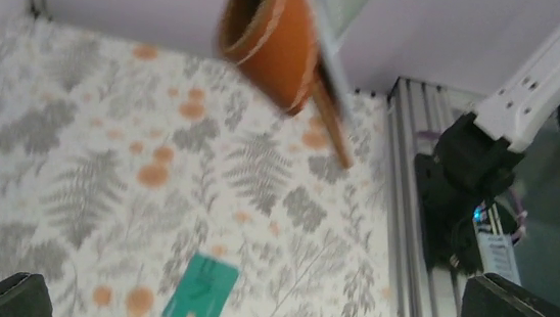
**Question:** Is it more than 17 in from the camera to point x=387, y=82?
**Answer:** yes

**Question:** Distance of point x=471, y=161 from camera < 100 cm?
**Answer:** yes

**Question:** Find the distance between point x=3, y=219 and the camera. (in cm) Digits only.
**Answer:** 49.2

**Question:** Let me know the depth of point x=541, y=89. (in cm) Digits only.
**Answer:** 47.1

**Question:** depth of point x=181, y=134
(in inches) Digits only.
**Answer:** 25.3

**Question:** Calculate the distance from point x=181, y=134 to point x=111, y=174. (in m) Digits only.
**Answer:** 0.120

